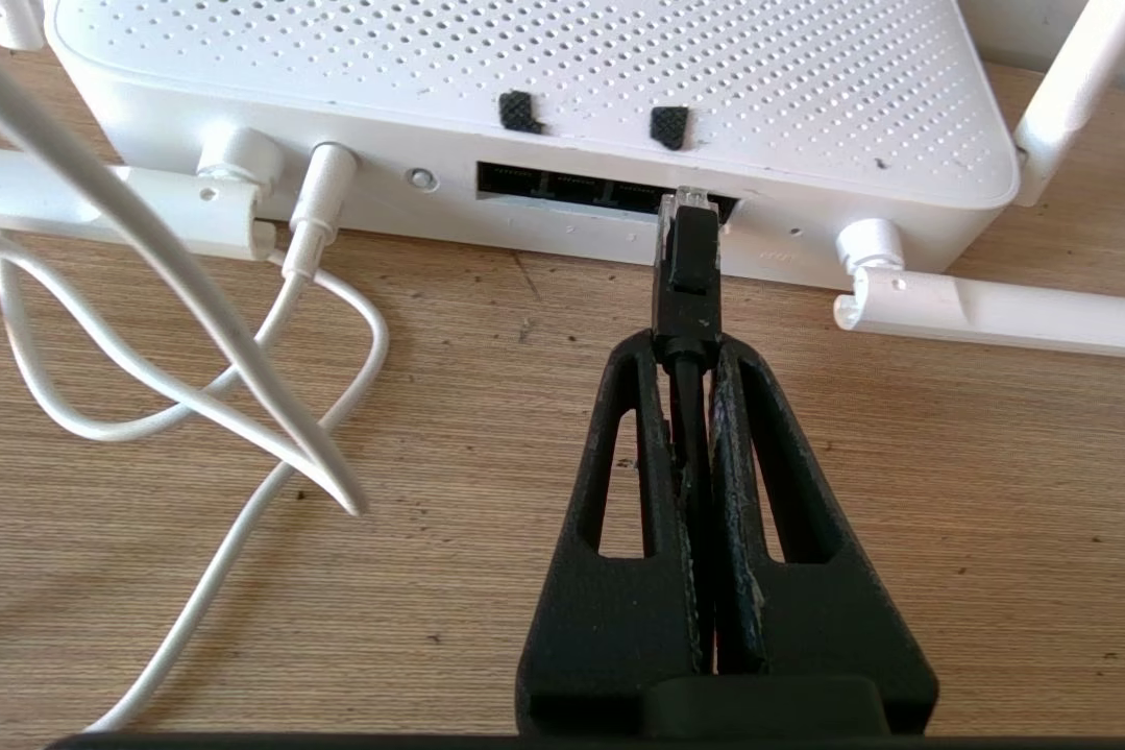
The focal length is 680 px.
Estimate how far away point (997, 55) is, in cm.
25.6
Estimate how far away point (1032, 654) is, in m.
0.135
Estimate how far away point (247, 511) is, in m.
0.118
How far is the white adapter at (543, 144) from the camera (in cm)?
14.5
